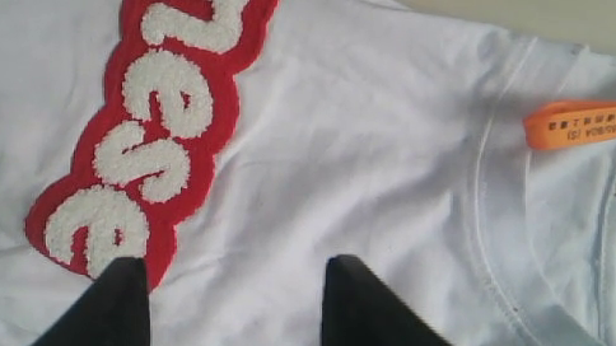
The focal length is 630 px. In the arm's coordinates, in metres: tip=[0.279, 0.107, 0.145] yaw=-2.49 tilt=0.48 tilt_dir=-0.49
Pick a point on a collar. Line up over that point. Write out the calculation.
Collar: pixel (502, 216)
Where the gripper would land: (301, 236)
Error right in the picture ≈ 0.078 m
Error up in the picture ≈ 0.010 m
Picture right, in the arm's axes = (cos(yaw), sin(yaw)) = (cos(-2.49), sin(-2.49)) = (-0.795, -0.606)
Picture up, in the arm's axes = (-sin(yaw), cos(yaw)) = (0.606, -0.795)
Move = error right × picture right + error up × picture up = 0.078 × (-0.795, -0.606) + 0.010 × (0.606, -0.795) = (-0.056, -0.055) m
Target = tip + move = (0.279, 0.107) + (-0.056, -0.055) = (0.223, 0.052) m
Distance to move = √((-0.056)² + (-0.055)²) = 0.078 m
Lined up to begin with (within 0.02 m)? 0.078 ≥ 0.02, so no
